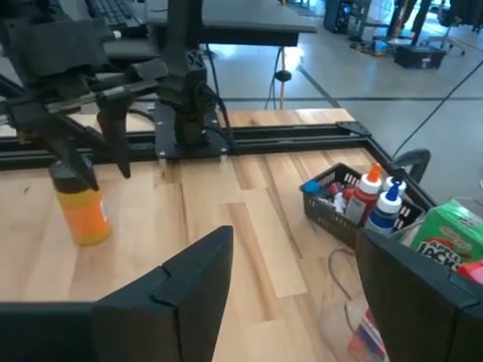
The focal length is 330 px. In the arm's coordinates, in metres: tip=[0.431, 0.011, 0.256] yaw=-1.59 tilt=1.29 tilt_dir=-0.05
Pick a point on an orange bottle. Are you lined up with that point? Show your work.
Orange bottle: pixel (79, 200)
Going straight down, the gripper lands: below the image
Error right in the image ≈ -0.216 m
Error up in the image ≈ 0.213 m
Image right, in the arm's axes = (cos(yaw), sin(yaw)) = (cos(-1.59), sin(-1.59)) = (-0.019, -1.000)
Image up, in the arm's axes = (-sin(yaw), cos(yaw)) = (1.000, -0.019)
Move = error right · image right + error up · image up = -0.216 · (-0.019, -1.000) + 0.213 · (1.000, -0.019) = (0.217, 0.212) m
Goal = tip + move = (0.431, 0.011) + (0.217, 0.212) = (0.648, 0.223) m
Distance to move = √(0.217² + 0.212²) = 0.303 m
Lined up (within 0.02 m)? 0.303 ≥ 0.02, so no
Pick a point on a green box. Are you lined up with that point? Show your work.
Green box: pixel (458, 239)
Going straight down, the gripper lands: below the image
Error right in the image ≈ 0.210 m
Error up in the image ≈ 0.171 m
Image right, in the arm's axes = (cos(yaw), sin(yaw)) = (cos(-1.59), sin(-1.59)) = (-0.019, -1.000)
Image up, in the arm's axes = (-sin(yaw), cos(yaw)) = (1.000, -0.019)
Move = error right · image right + error up · image up = 0.210 · (-0.019, -1.000) + 0.171 · (1.000, -0.019) = (0.167, -0.213) m
Goal = tip + move = (0.431, 0.011) + (0.167, -0.213) = (0.598, -0.202) m
Distance to move = √(0.167² + (-0.213)²) = 0.271 m
Lined up (within 0.02 m)? 0.271 ≥ 0.02, so no
